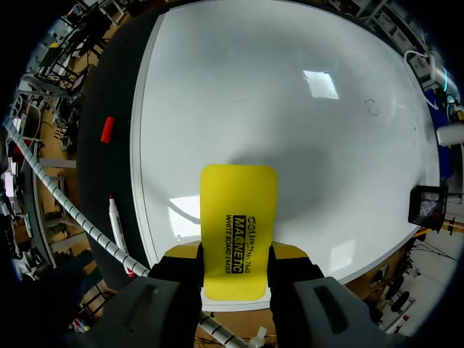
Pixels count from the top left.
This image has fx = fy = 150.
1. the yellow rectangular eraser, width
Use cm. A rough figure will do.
Around 4 centimeters, I'd say.
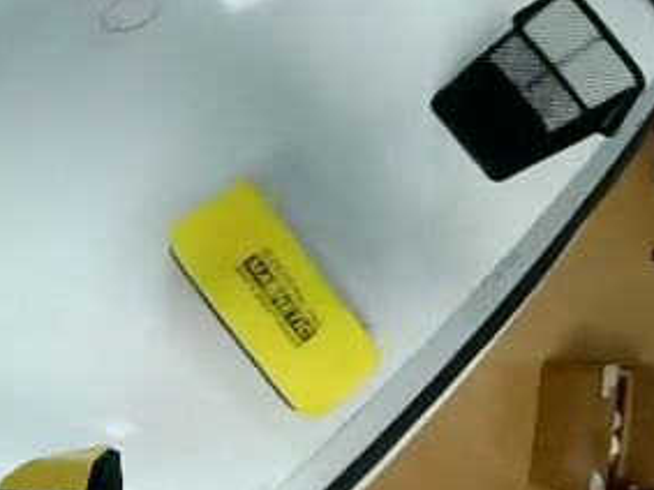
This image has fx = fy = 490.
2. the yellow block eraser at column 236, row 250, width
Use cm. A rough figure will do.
Around 5 centimeters, I'd say.
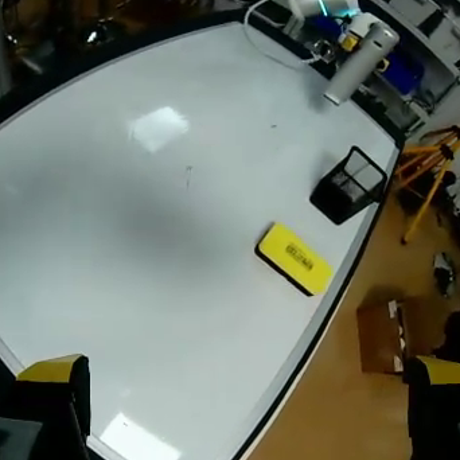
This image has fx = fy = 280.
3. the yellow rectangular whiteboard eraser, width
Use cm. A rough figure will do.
Around 5 centimeters, I'd say.
